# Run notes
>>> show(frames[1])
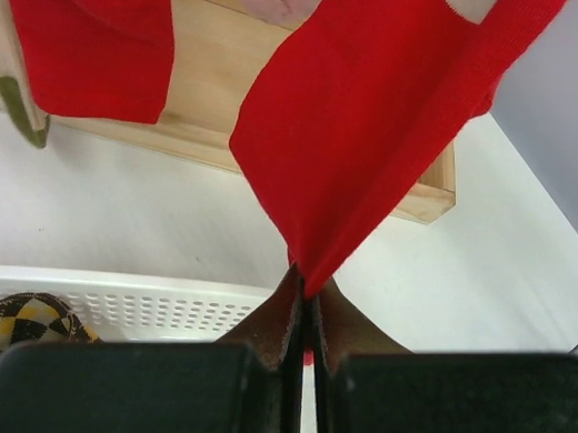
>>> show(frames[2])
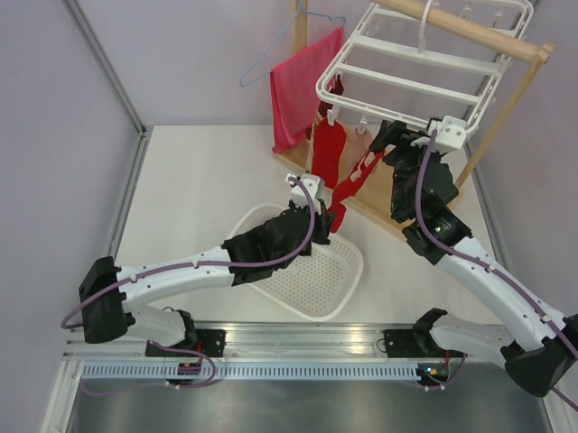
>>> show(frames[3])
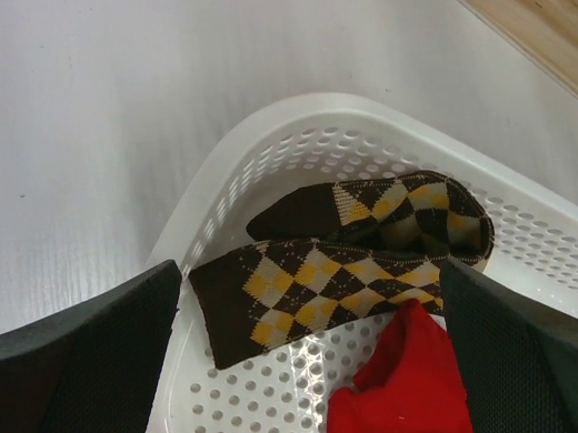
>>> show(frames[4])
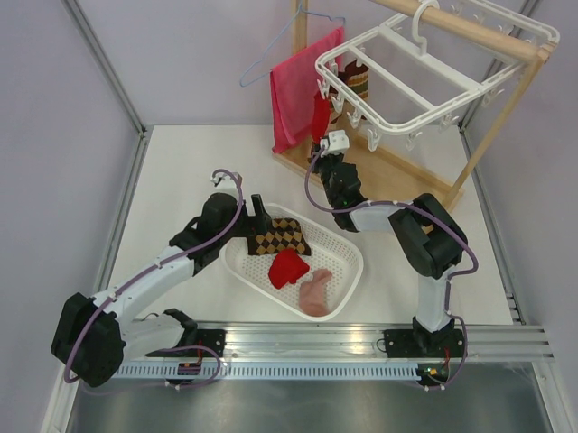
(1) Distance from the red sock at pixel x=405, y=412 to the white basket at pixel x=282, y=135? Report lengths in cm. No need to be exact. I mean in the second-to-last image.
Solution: 16 cm
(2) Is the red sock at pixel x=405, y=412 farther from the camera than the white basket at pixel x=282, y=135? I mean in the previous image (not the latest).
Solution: yes
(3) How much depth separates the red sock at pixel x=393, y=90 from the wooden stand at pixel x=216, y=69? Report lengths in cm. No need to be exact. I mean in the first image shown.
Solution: 38 cm
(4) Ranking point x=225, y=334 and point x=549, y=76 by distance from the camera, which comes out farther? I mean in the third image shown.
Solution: point x=549, y=76
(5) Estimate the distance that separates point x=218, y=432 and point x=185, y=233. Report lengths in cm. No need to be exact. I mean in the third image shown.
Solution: 14 cm
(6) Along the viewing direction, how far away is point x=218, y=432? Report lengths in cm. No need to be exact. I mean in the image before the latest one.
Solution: 25 cm
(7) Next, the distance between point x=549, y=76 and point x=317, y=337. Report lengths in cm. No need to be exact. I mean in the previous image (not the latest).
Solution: 29 cm
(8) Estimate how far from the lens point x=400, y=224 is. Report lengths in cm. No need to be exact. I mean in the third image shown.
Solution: 27 cm
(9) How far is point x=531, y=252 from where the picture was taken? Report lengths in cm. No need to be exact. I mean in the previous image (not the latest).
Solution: 28 cm
